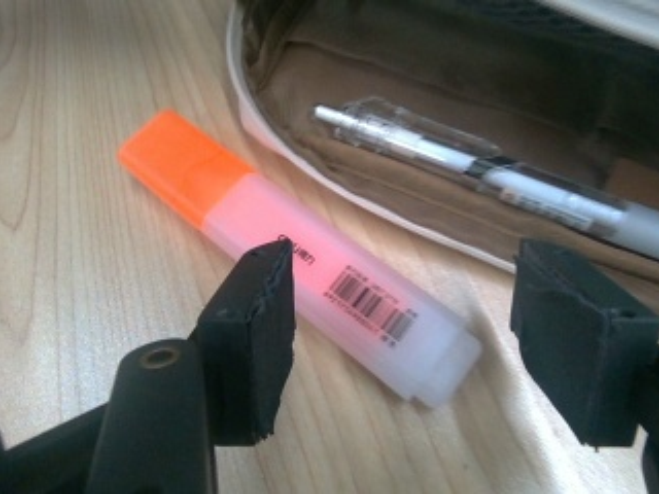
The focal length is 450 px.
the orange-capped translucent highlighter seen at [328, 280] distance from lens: 11.8cm
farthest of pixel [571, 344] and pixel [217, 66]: Pixel [217, 66]
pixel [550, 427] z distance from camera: 11.0cm
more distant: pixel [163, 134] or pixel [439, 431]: Pixel [163, 134]
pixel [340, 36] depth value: 15.5cm
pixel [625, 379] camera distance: 6.4cm
